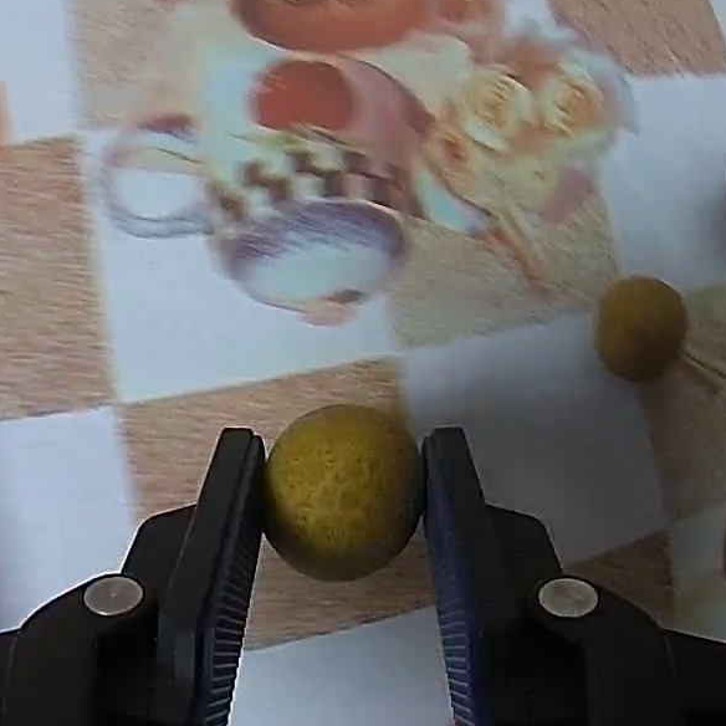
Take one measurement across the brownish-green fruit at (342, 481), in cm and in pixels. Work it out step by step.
Physical size ≈ 2.7 cm
Opposite edges: (342, 403), (342, 581)
Apparent size = 581 − 403 = 178 px
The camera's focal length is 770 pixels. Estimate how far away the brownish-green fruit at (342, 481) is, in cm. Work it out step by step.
Distance = focal length × physical size / apparent size = 770 × 2.7 / 178 = 11.7 cm
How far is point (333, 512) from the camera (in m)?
0.11
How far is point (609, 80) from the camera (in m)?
0.21
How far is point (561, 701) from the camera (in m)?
0.07
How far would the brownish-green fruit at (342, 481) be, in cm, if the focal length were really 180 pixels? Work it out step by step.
Distance = focal length × physical size / apparent size = 180 × 2.7 / 178 = 2.7 cm
